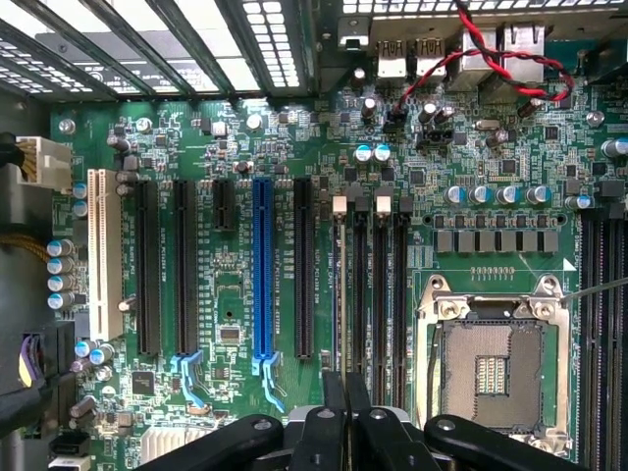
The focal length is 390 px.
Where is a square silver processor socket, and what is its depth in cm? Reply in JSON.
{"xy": [491, 368], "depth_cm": 19.4}
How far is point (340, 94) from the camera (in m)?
0.195
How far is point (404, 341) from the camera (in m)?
0.195
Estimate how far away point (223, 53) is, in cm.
15.2
